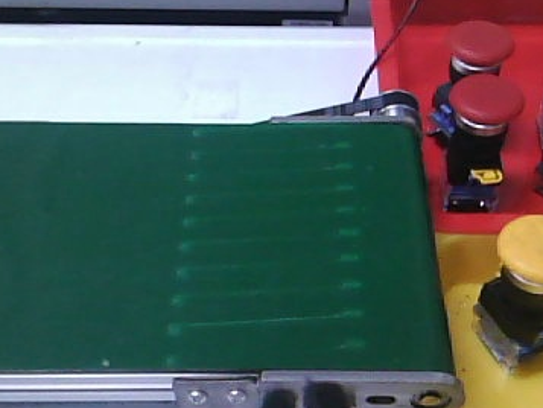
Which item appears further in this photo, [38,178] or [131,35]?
[131,35]

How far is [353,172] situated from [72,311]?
0.146 metres

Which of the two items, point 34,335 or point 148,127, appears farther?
point 148,127

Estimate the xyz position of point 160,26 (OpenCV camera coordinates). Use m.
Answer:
(-0.084, -0.134, 0.582)

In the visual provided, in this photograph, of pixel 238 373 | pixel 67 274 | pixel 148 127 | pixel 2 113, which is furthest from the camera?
pixel 2 113

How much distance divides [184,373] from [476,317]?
15.7 centimetres

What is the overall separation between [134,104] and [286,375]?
0.930 feet

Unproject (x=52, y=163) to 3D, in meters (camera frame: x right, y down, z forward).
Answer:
(-0.107, -0.019, 0.374)

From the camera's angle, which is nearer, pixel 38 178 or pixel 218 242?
pixel 218 242

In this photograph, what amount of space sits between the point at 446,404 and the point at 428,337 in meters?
0.027

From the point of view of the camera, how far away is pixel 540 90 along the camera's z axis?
0.510 metres

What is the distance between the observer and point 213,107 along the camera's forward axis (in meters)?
0.514

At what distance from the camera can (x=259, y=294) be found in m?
0.316

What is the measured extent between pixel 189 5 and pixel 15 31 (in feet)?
0.430

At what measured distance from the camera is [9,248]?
33.7cm

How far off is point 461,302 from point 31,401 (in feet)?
0.716

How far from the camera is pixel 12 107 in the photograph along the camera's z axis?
0.520m

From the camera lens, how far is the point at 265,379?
28.8cm

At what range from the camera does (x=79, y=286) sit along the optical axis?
0.321 metres

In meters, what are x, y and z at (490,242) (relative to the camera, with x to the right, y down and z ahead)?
(0.114, 0.020, 0.386)

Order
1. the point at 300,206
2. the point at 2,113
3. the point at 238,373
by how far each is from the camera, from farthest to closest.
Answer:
the point at 2,113
the point at 300,206
the point at 238,373

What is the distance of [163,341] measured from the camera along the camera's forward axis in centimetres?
30.1

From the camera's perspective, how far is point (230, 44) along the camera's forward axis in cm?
56.2
